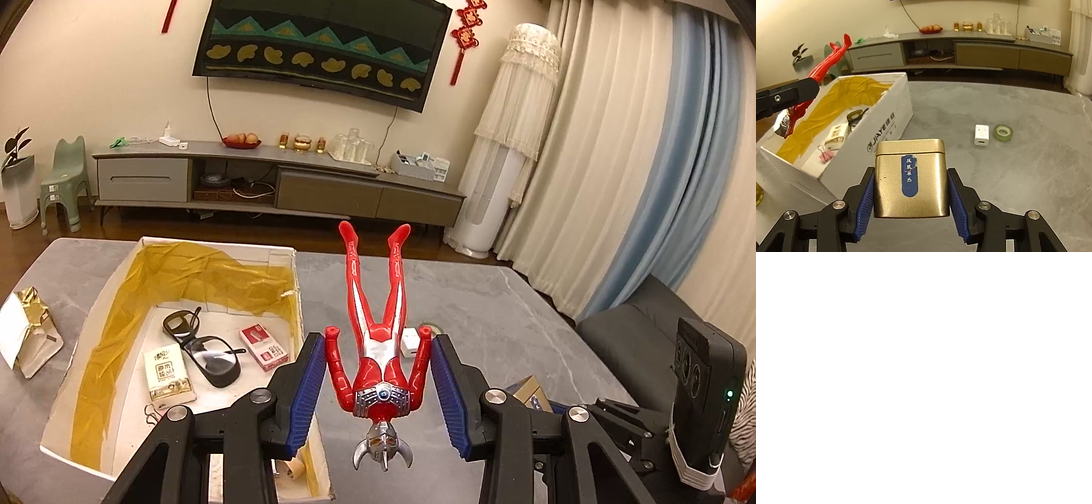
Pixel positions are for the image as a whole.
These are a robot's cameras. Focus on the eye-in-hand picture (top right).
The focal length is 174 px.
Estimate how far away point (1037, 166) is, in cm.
27.2
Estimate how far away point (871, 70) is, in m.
1.755
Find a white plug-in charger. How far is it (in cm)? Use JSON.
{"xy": [981, 134], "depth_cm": 34.0}
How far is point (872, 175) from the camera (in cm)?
10.4
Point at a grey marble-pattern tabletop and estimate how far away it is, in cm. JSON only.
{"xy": [1038, 179], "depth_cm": 24.8}
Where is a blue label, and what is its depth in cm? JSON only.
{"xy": [909, 185], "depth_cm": 9.9}
